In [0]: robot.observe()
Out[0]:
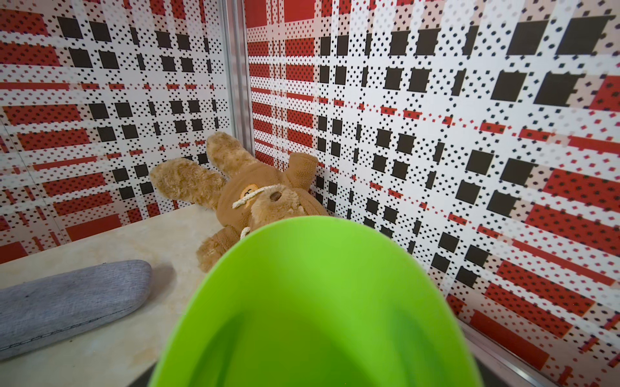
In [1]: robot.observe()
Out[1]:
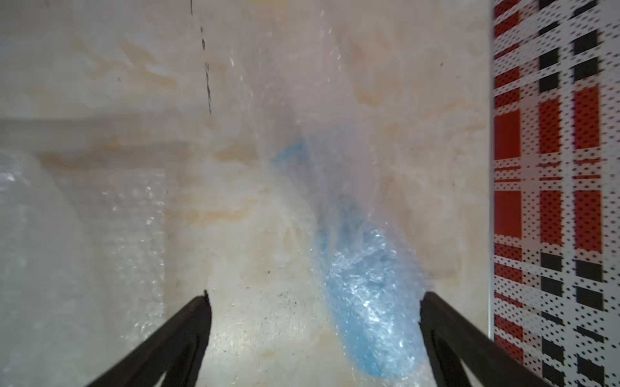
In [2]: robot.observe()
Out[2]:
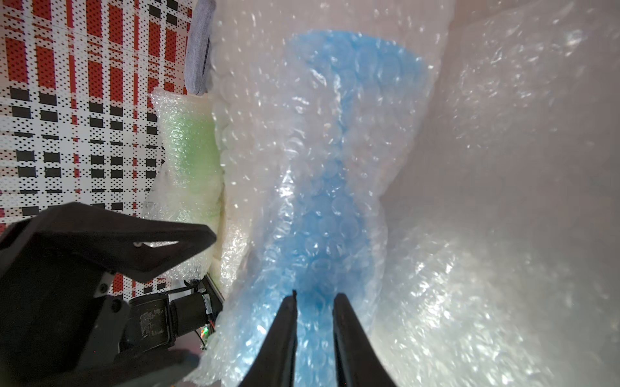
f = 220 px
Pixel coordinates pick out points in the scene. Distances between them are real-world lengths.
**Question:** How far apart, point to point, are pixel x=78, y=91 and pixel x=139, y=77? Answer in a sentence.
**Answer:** A straight line from pixel x=78, y=91 to pixel x=139, y=77 would be 0.118 m long.

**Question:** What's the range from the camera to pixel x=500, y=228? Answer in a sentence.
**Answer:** Measured from the camera, pixel x=500, y=228 is 0.122 m away.

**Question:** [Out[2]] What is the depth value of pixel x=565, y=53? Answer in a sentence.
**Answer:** Pixel x=565, y=53 sits 0.103 m from the camera.

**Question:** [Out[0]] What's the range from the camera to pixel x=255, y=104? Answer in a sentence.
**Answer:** Pixel x=255, y=104 is at a depth of 0.481 m.

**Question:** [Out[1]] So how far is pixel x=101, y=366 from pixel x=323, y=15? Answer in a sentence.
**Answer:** A straight line from pixel x=101, y=366 to pixel x=323, y=15 would be 0.356 m long.

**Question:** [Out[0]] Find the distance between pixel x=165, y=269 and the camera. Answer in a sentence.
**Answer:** The distance between the camera and pixel x=165, y=269 comes out to 0.295 m.

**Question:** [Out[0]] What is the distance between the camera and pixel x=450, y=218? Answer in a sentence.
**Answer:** The camera sees pixel x=450, y=218 at a depth of 0.268 m.

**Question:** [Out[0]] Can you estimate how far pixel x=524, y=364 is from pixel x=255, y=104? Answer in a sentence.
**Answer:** The Euclidean distance from pixel x=255, y=104 to pixel x=524, y=364 measures 0.563 m.

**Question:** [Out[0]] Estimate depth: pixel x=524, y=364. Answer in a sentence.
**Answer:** The camera depth at pixel x=524, y=364 is 0.241 m.

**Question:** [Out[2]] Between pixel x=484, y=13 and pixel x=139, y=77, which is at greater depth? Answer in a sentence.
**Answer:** In terms of distance to the camera, between pixel x=484, y=13 and pixel x=139, y=77 the larger belongs to pixel x=139, y=77.

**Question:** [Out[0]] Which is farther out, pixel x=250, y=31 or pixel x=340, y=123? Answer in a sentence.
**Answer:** Of pixel x=250, y=31 and pixel x=340, y=123, the camera is farther from pixel x=250, y=31.

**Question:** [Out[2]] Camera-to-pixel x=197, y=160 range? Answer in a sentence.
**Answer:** The estimated depth of pixel x=197, y=160 from the camera is 0.355 m.

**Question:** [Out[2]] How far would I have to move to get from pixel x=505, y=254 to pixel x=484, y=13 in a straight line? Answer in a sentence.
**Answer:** Measured in 3D, the distance from pixel x=505, y=254 to pixel x=484, y=13 is 0.127 m.

